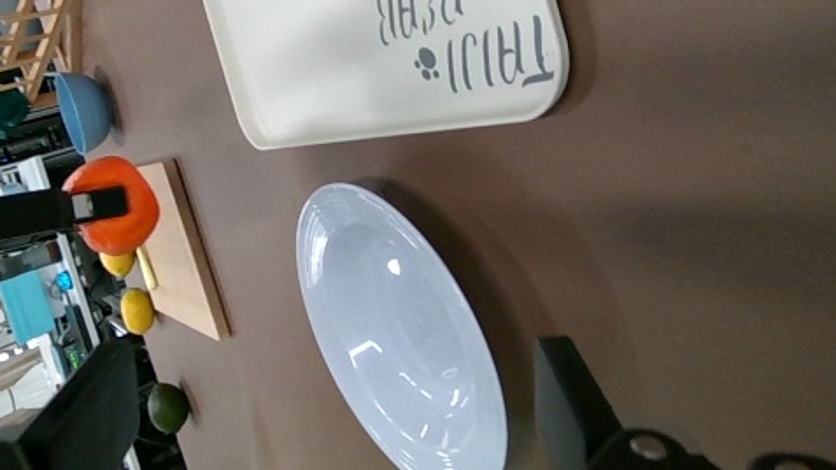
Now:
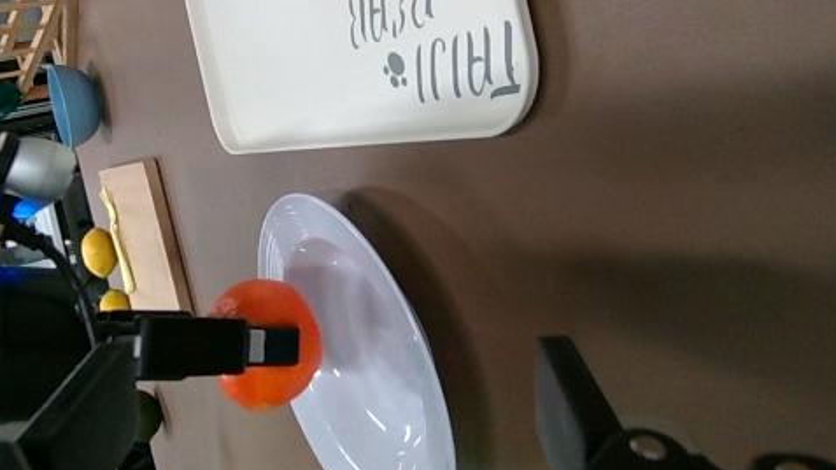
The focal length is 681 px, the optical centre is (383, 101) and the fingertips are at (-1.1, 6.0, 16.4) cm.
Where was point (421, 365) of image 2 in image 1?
[467, 333]
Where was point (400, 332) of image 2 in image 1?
[444, 304]
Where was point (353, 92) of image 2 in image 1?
[384, 85]
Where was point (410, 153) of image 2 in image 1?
[447, 140]
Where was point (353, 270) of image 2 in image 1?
[394, 251]
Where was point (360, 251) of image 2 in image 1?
[402, 233]
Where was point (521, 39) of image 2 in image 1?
[551, 32]
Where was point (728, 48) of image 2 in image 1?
[743, 33]
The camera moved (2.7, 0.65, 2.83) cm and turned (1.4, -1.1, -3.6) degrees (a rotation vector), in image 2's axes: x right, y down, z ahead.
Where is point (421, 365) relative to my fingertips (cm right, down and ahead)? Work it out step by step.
Same point in image 1: (467, 333)
Lens distortion: small
Without the rotation = (467, 333) rotated by (-1.4, 1.1, 3.6) degrees = (466, 358)
Shift in x = 466 - 421 = 45 px
Pixels from centre = 466 - 383 = 83 px
Depth = (focal length · move right - pixels from centre · move ahead) / shift = (681 · 2.7 - 83 · 2.83) / 45 = (1838.7 - 234.89) / 45 = 1603.81 / 45 = 35.6 cm
Right of the camera = (x - centre x) · depth / focal length = (421 - 383) · 35.6 / 681 = 2.0 cm
Down from the camera = (y - centre y) · depth / focal length = (365 - 101) · 35.6 / 681 = 13.8 cm
From the fingertips = (right, down, depth) - fingertips = (2.0, 13.8, 35.6) - (-1.1, 6.0, 16.4) = (3.1, 7.8, 19.2) cm
If I closed now, would that point be between the fingertips? no
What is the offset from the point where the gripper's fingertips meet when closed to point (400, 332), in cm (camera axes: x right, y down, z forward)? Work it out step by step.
Same point in image 1: (444, 304)
Lens distortion: small
Without the rotation = (444, 304) rotated by (-1.4, 1.1, 3.6) degrees = (444, 327)
Shift in x = 444 - 400 = 44 px
Pixels from centre = 444 - 383 = 61 px
Depth = (focal length · move right - pixels from centre · move ahead) / shift = (681 · 2.7 - 61 · 2.83) / 44 = (1838.7 - 172.63) / 44 = 1666.07 / 44 = 37.9 cm
Right of the camera = (x - centre x) · depth / focal length = (400 - 383) · 37.9 / 681 = 0.9 cm
Down from the camera = (y - centre y) · depth / focal length = (332 - 101) · 37.9 / 681 = 12.9 cm
From the fingertips = (right, down, depth) - fingertips = (0.9, 12.9, 37.9) - (-1.1, 6.0, 16.4) = (2.0, 6.9, 21.5) cm
If I closed now, would that point be between the fingertips? no
